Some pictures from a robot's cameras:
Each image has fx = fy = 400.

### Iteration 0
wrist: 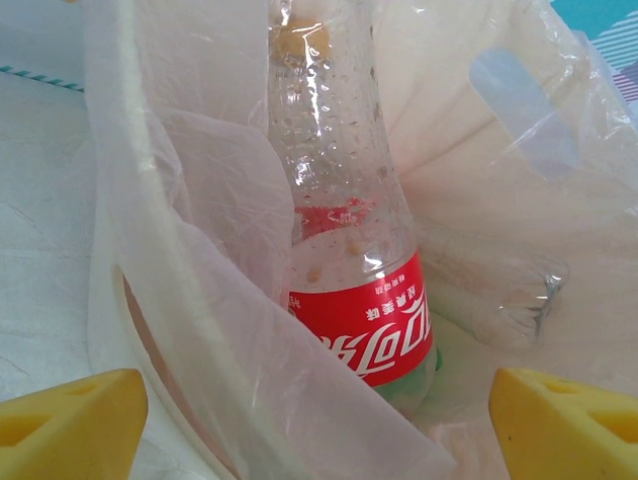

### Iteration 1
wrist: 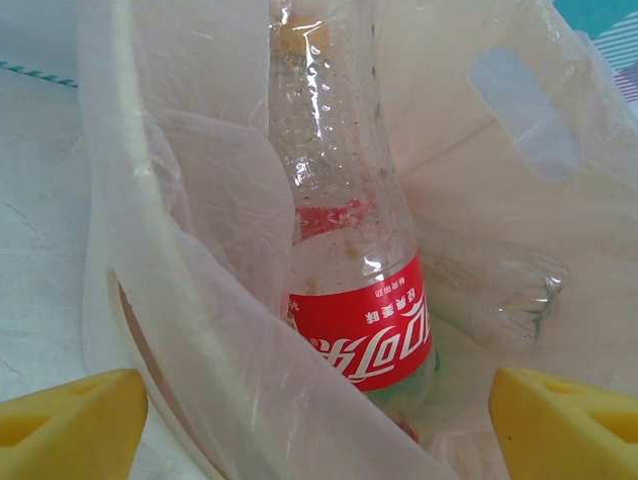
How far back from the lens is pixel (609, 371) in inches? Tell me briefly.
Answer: I'd estimate 8.1 inches.
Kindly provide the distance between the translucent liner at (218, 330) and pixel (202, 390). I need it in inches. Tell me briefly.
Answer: Roughly 0.4 inches.
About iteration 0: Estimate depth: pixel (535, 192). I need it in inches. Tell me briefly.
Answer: Close to 9.5 inches.
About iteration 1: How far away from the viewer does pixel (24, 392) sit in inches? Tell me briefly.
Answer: 10.4 inches.
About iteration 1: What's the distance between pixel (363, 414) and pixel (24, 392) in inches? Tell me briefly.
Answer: That's roughly 11.4 inches.
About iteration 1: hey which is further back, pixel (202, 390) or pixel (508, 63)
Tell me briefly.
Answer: Pixel (508, 63) is further away.
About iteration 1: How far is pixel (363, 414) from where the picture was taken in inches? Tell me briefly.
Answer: I'd say 3.1 inches.
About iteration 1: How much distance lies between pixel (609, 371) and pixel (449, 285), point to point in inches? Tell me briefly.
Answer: Approximately 4.2 inches.
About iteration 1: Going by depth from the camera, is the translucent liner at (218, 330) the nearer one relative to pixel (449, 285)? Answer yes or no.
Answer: Yes.
